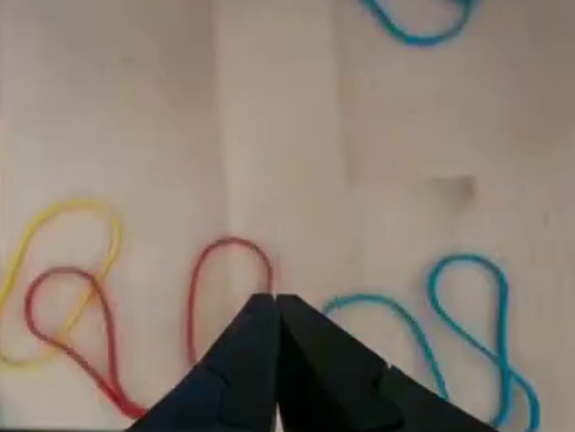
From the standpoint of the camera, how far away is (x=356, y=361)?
77mm

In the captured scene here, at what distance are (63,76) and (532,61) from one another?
0.186m

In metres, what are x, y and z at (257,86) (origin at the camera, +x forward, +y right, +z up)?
(0.220, -0.013, 0.051)

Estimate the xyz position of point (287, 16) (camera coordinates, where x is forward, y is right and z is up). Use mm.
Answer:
(224, -1, 81)

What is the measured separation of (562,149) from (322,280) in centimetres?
10.4

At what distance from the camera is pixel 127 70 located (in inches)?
8.56

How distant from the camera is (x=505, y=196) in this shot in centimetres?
22.0

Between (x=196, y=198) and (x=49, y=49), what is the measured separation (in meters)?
0.089

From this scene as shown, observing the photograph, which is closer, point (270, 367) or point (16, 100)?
point (270, 367)

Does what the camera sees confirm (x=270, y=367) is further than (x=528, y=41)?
No

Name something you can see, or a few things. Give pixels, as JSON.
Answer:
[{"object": "blue band", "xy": [469, 329]}, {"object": "yellow band", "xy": [0, 296]}, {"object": "red band", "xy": [228, 267]}]

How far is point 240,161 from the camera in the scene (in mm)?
215

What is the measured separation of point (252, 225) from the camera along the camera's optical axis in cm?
21.2

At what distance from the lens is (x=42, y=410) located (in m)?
0.197

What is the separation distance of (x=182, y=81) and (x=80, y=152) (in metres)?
0.051

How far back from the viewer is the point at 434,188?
218mm

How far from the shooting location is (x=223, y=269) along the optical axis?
0.209 meters
